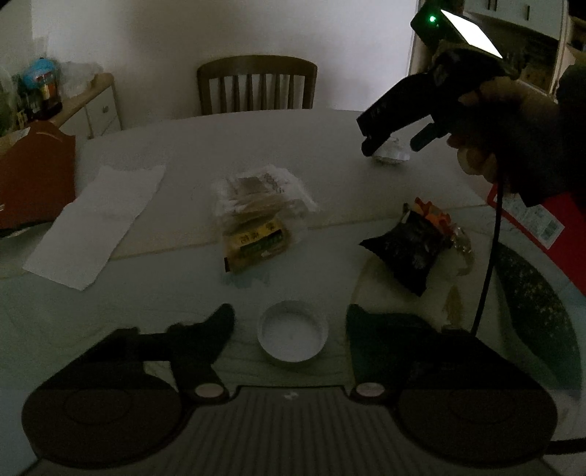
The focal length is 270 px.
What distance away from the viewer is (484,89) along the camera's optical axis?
132 millimetres

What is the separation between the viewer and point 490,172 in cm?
17.1

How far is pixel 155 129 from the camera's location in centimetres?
36.9

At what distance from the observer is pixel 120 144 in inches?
13.29

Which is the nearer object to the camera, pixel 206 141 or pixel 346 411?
pixel 346 411

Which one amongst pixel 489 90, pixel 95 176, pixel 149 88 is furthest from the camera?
pixel 149 88

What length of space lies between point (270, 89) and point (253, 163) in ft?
2.780

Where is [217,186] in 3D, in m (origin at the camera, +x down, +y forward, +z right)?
(-0.048, 0.217, -0.060)

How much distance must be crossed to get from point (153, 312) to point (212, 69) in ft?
3.182

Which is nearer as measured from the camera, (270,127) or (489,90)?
(489,90)

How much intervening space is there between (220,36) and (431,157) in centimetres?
89.2

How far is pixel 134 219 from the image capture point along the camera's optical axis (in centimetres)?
22.2

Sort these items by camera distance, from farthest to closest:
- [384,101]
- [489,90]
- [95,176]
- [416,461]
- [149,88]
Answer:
[149,88] → [95,176] → [384,101] → [489,90] → [416,461]

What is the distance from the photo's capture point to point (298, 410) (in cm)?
5.0

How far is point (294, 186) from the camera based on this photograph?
23.6cm

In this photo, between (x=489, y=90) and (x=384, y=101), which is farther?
(x=384, y=101)

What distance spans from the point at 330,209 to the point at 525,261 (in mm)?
220

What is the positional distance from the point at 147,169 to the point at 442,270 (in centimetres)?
32.3

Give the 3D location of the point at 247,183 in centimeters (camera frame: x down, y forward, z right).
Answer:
(-5.1, 22.6, -3.6)

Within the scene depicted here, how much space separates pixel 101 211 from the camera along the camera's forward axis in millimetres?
227

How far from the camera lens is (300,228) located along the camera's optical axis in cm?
22.2

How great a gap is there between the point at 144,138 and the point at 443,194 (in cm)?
41.4

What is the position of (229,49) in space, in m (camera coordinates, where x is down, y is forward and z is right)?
(-0.729, 0.815, -0.227)
